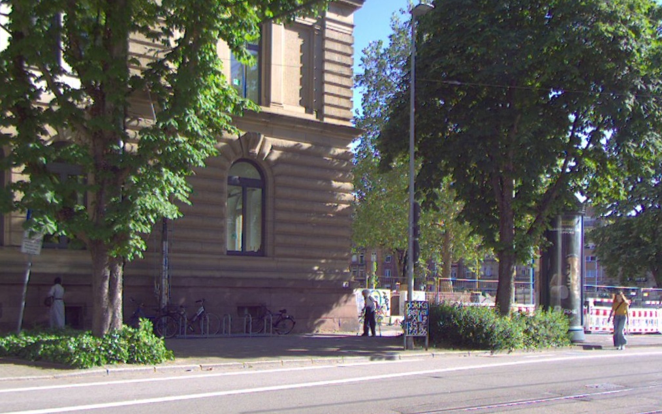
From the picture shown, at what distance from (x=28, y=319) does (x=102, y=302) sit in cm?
558

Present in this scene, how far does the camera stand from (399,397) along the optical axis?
874 centimetres

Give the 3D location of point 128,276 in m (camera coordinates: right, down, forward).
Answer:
(-5.83, 1.91, 18.03)

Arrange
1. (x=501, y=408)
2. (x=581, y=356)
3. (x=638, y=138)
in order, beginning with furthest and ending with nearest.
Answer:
(x=638, y=138) → (x=581, y=356) → (x=501, y=408)

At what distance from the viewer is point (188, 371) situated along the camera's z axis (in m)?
11.1

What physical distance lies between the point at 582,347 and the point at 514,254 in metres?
3.39

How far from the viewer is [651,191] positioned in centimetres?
6667

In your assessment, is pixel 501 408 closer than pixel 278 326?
Yes

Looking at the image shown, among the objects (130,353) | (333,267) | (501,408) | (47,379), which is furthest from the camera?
(333,267)

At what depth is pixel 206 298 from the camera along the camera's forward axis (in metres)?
19.5

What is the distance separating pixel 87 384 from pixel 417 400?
16.1ft

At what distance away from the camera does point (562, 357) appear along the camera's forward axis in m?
14.6

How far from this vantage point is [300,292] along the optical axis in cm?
2147

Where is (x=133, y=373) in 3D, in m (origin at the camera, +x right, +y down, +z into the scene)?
(-3.41, 2.74, 10.66)

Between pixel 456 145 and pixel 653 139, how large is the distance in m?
4.89

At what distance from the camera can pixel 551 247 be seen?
2128 centimetres

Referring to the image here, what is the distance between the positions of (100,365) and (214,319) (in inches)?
313

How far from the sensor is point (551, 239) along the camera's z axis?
21.3m

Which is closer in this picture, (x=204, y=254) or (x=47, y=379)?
(x=47, y=379)

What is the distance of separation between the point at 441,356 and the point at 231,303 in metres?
7.67

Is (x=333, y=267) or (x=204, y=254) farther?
(x=333, y=267)

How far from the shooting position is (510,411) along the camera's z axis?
790 centimetres

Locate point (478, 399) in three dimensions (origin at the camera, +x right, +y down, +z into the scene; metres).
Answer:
(2.02, 2.54, 8.75)
